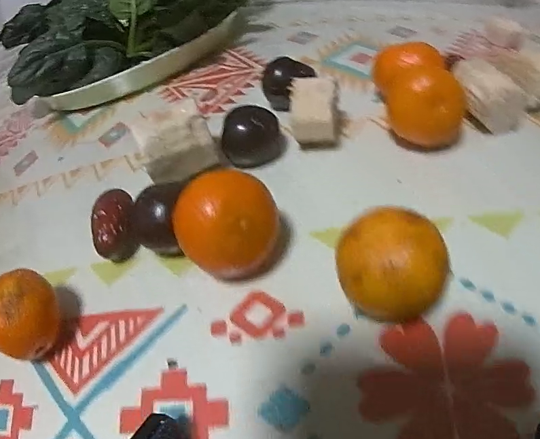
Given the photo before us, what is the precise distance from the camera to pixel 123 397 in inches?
4.84

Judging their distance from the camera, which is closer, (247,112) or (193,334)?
(193,334)

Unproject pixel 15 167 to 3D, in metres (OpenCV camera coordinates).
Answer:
(-0.171, -0.042, 0.241)

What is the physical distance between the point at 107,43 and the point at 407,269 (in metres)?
0.255

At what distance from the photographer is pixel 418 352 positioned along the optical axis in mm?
115

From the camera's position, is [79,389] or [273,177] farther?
[273,177]

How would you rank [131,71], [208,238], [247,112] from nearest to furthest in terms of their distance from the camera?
[208,238]
[247,112]
[131,71]

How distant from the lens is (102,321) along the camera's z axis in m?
0.145

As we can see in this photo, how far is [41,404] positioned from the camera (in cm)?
12.6

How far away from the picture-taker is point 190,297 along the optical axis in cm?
14.4

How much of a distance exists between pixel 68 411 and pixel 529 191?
7.81 inches

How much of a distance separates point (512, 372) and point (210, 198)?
0.349 ft

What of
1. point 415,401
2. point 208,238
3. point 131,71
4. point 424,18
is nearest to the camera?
point 415,401

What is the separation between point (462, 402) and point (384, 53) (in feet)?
0.536

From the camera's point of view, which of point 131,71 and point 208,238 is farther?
point 131,71

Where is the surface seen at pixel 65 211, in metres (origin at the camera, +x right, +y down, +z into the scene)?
(-0.104, -0.008, 0.195)

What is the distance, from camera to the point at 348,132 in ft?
0.631

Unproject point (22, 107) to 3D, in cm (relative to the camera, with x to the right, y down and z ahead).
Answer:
(-22.0, -10.6, 31.3)

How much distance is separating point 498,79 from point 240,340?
16.0cm

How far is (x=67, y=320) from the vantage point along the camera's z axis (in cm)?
14.9

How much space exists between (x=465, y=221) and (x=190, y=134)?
11.2cm

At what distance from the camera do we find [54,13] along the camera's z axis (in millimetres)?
263

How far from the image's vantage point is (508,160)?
166mm
